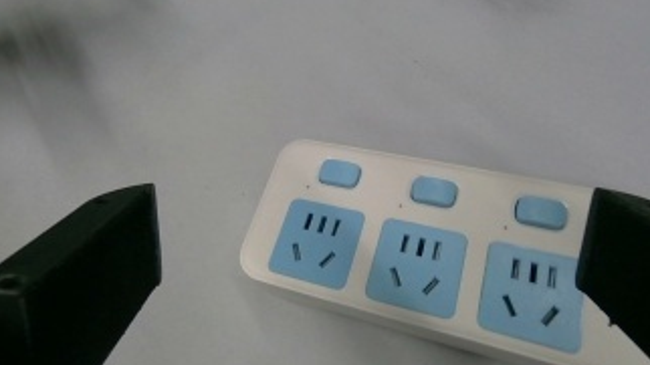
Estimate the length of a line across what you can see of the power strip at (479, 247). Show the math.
Actual size ~ 7.1 cm
Edges: (452, 343), (501, 175)
Size in pixels = sqrt((501 - 452)**2 + (343 - 175)**2) = 175 px
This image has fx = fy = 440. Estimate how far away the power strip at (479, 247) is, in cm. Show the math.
Depth = focal length * actual size / size in pixels = 440 * 7.1 / 175 = 17.9 cm
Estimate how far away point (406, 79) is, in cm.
25.3
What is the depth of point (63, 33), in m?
0.344
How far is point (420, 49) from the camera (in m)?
0.262
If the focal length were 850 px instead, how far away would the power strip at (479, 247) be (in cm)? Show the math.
Depth = focal length * actual size / size in pixels = 850 * 7.1 / 175 = 34.5 cm
